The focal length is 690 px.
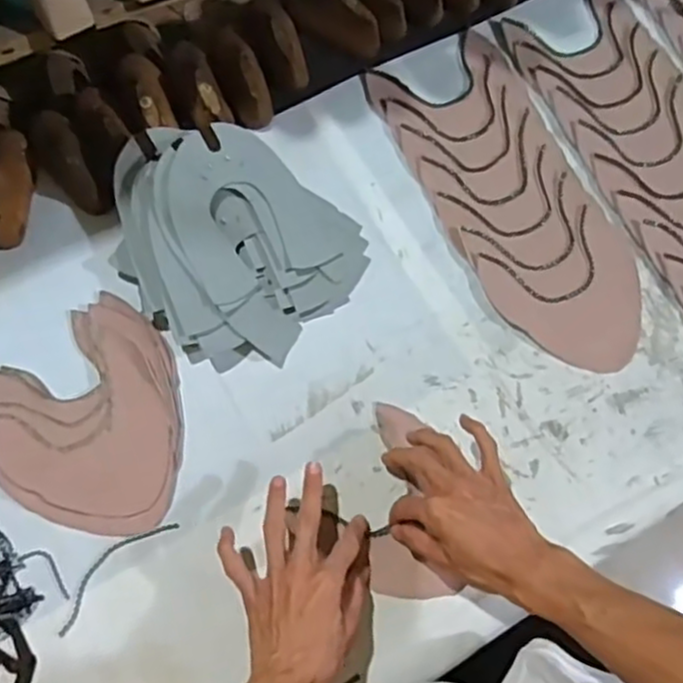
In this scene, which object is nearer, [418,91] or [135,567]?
[135,567]

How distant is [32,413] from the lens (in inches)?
26.30

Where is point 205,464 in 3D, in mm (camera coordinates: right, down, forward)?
(-130, 118, 665)

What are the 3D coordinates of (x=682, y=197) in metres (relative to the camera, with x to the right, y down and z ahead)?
(0.376, -0.159, 0.752)

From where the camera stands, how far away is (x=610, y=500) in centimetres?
64.9

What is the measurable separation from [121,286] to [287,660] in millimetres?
399

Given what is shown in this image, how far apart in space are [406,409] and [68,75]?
0.575m

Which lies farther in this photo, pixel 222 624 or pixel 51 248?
pixel 51 248

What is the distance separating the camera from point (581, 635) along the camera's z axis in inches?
18.74

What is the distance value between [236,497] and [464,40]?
586 mm

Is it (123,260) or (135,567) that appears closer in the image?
(135,567)

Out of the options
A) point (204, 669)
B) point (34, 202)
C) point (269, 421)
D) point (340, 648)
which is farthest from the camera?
point (34, 202)

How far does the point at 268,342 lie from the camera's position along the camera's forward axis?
2.254ft

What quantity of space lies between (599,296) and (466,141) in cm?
22.7

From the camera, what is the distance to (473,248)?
0.729 meters

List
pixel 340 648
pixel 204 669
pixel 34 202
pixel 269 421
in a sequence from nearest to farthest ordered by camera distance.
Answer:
pixel 340 648
pixel 204 669
pixel 269 421
pixel 34 202

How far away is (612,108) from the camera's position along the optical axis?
2.573ft

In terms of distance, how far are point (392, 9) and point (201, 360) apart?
1.493ft

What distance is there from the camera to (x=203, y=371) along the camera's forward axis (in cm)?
69.1

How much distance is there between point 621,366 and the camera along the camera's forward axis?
0.698 m

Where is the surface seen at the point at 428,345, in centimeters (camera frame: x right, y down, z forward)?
(8.9, 0.4, 70.5)

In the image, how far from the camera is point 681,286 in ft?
2.352

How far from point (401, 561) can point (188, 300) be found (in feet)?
1.043
